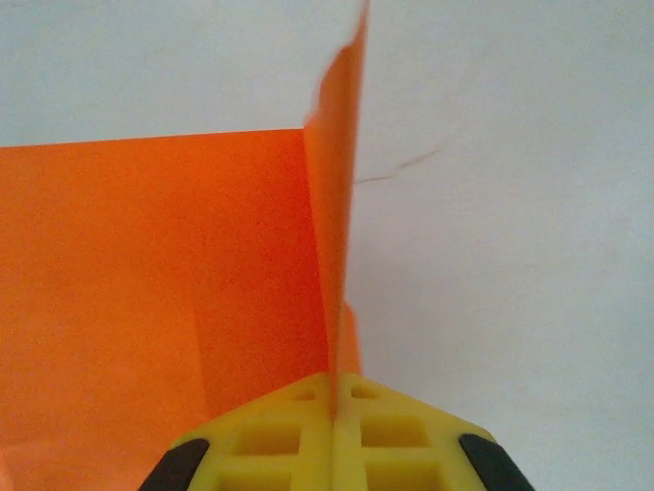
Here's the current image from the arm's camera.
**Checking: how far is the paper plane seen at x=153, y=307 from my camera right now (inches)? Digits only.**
9.0

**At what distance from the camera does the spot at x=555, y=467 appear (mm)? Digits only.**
206

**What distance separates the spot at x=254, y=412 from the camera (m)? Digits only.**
0.072

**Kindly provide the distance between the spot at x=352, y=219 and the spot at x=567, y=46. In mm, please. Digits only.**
154

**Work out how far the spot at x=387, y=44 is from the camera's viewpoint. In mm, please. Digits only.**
238

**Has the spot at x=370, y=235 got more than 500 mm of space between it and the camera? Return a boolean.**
False

